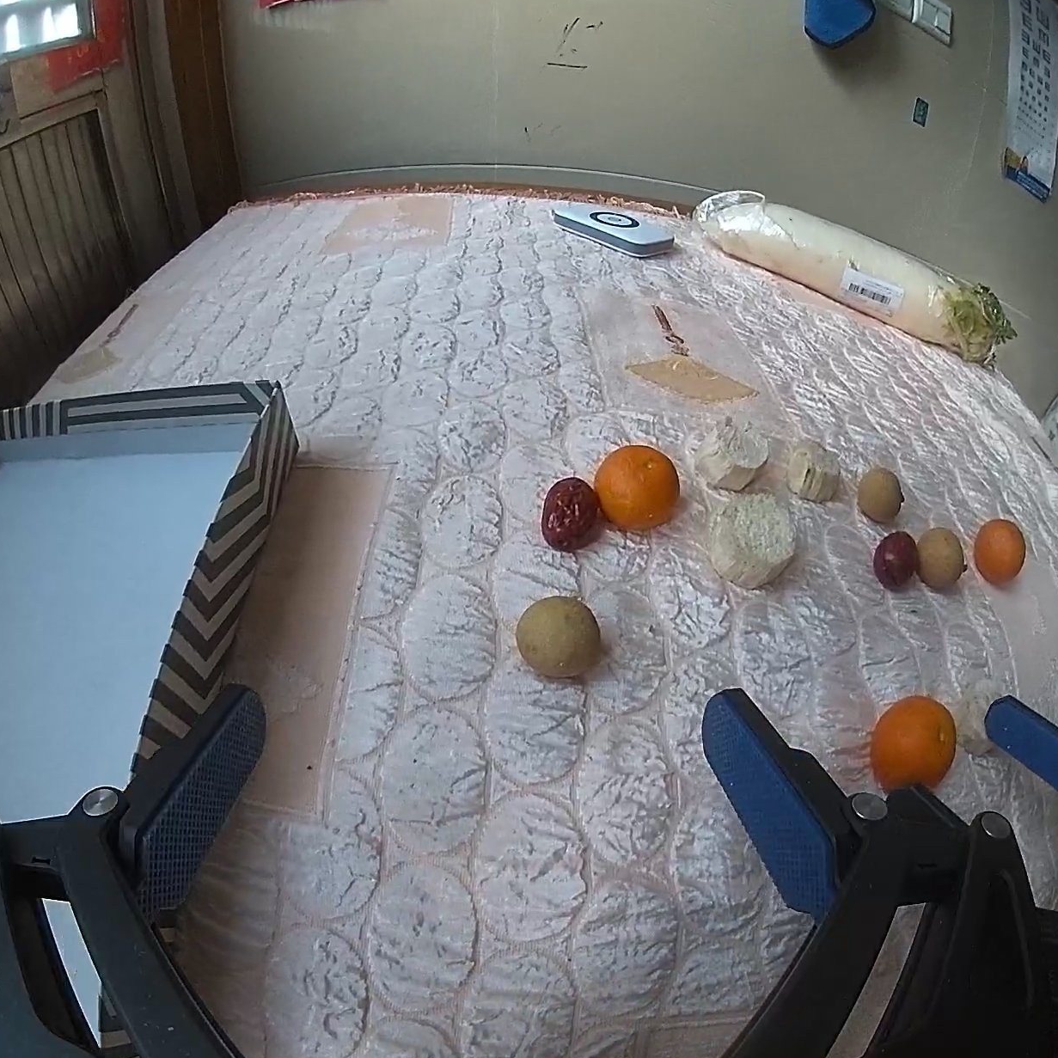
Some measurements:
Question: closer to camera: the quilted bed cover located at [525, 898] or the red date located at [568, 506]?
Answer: The quilted bed cover

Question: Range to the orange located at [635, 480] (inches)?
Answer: 7.1 in

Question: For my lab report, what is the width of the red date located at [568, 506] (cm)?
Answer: 2.1 cm

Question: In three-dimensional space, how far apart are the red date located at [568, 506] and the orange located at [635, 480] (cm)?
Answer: 2.6 cm

